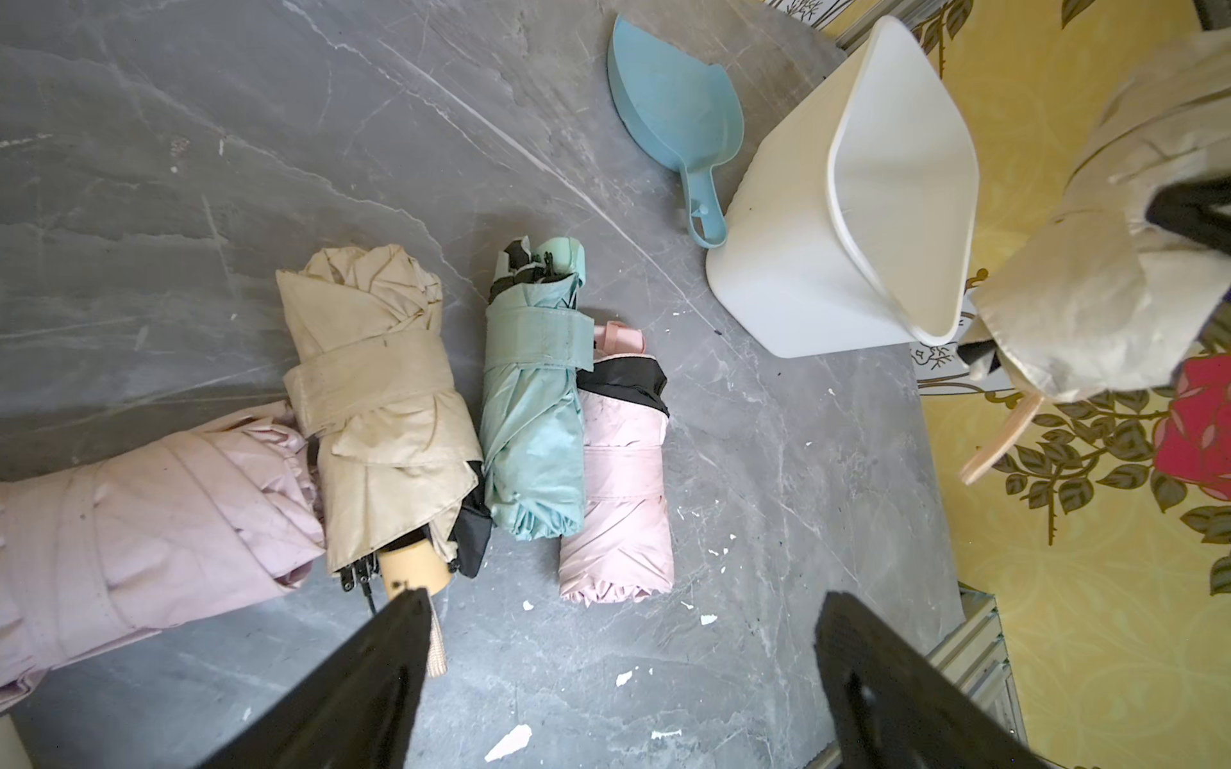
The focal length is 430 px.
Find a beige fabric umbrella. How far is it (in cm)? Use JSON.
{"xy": [369, 386], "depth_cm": 19.2}
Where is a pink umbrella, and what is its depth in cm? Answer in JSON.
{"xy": [617, 564], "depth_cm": 24.7}
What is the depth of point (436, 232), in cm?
26.9
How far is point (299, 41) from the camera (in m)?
0.245
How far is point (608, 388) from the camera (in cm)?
26.0
